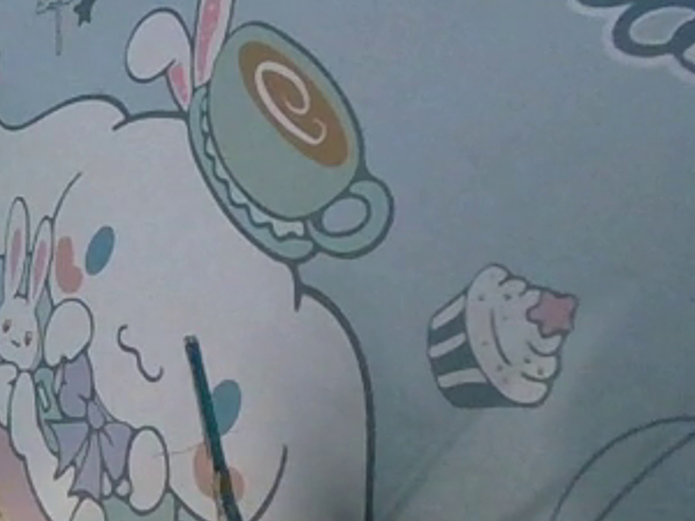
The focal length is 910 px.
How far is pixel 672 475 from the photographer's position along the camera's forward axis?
0.080m

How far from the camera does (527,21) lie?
9.1 cm

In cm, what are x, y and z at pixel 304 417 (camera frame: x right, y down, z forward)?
(-0.5, 1.8, 10.3)

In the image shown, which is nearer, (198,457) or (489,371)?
(489,371)

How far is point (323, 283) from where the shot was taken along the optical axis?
0.103 m

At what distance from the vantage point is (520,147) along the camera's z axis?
0.090 metres

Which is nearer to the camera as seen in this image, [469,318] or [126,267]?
[469,318]

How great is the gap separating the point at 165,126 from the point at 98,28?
0.084 ft

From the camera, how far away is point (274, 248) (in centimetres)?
10.8

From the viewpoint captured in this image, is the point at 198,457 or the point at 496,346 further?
the point at 198,457

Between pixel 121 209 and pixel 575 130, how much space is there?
0.067 metres

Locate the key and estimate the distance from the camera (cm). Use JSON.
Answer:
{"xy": [216, 445], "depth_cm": 11.1}

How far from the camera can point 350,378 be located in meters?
0.099

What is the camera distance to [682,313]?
8.1cm

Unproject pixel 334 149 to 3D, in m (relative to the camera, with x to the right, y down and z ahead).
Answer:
(-0.002, -0.013, 0.104)

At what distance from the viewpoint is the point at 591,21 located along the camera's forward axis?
0.087 m

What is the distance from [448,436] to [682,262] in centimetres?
2.8

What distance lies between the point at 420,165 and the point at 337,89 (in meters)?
0.015
